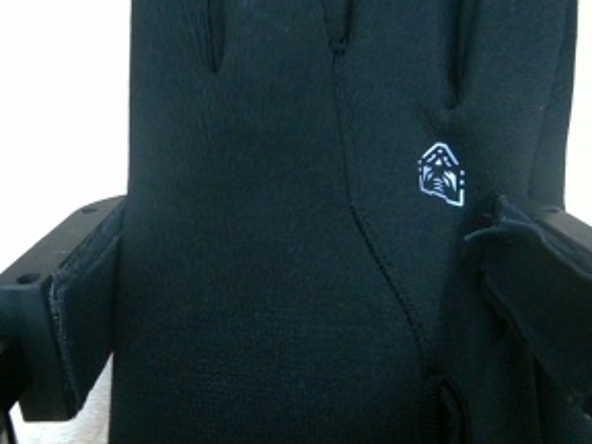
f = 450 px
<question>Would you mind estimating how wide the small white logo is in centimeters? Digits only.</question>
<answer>1.0</answer>
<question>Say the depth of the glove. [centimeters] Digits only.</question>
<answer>9.3</answer>
